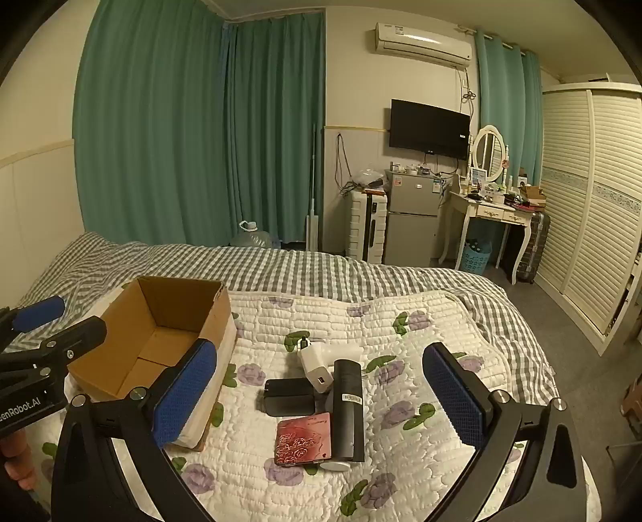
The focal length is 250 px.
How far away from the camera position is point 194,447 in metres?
0.211

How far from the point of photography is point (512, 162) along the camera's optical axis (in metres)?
1.628

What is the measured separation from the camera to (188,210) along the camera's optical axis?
1.567 meters

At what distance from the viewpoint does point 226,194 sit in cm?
217.2

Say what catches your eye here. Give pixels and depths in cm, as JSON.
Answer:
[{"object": "soft quilt", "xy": [401, 329], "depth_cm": 41.0}]

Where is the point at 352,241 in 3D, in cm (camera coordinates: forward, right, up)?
(186.4, 23.5, 20.9)

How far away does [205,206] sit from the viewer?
5.934ft

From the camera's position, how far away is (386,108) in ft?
5.657

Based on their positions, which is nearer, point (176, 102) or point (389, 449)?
point (389, 449)

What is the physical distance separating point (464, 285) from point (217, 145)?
214.9cm

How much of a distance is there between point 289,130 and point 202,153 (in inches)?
31.34

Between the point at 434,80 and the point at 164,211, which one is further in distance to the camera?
the point at 434,80

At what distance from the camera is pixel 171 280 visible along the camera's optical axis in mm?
343

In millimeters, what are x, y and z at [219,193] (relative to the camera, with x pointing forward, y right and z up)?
(2037, -917, 684)

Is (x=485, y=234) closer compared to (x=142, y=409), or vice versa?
(x=142, y=409)

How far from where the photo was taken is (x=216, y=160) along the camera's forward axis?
6.179 ft

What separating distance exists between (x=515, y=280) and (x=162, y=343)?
2503mm

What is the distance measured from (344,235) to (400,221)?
0.579 m
